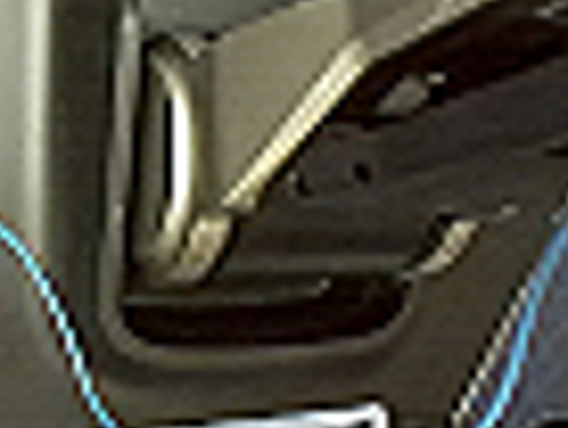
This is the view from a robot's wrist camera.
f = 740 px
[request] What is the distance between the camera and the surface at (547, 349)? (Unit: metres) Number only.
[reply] 1.111
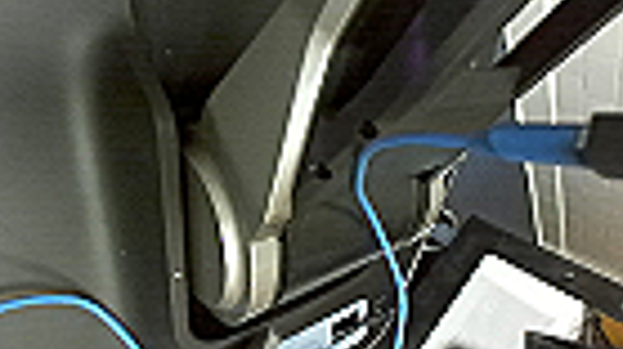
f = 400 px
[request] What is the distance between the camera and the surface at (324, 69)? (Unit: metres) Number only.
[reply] 0.170
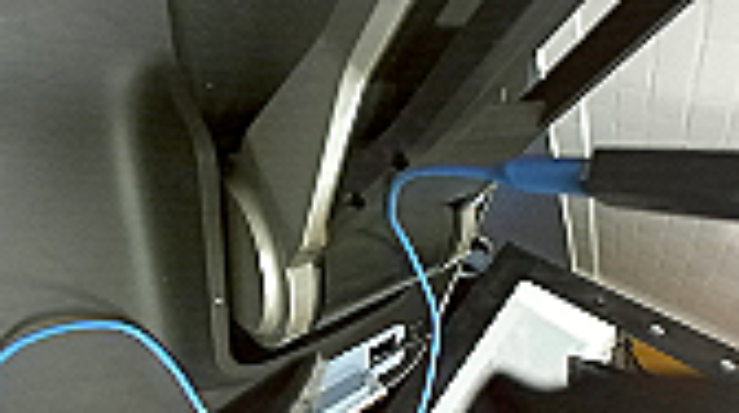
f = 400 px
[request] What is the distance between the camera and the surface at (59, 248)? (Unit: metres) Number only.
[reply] 0.214
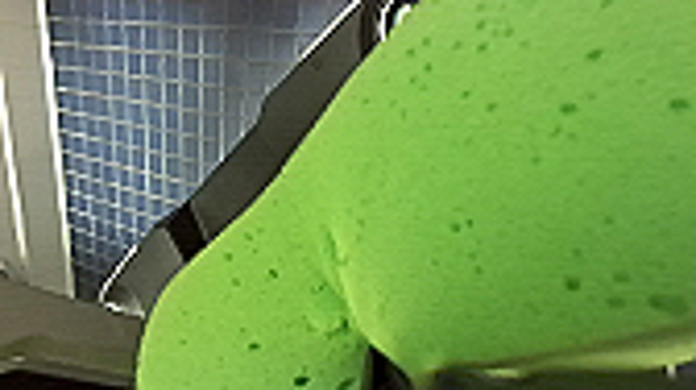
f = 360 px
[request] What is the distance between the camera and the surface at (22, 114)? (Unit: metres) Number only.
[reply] 0.876
